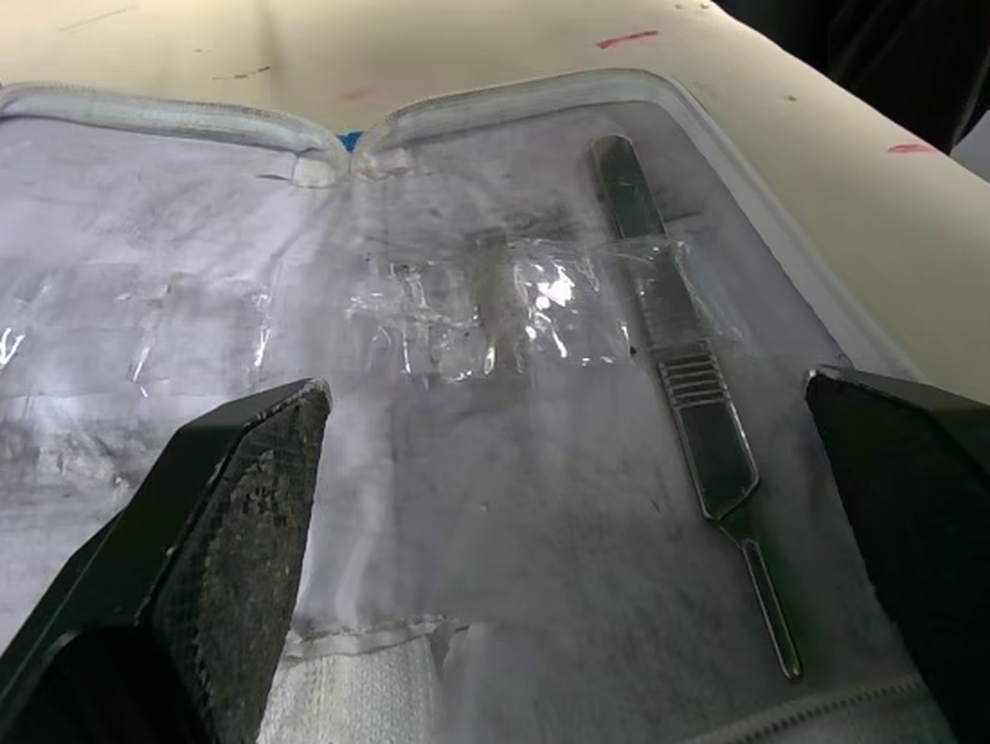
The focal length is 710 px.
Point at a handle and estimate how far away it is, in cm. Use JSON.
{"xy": [758, 570], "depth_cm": 8.5}
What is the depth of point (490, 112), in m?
0.158
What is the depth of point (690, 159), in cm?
14.3
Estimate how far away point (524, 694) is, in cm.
7.8
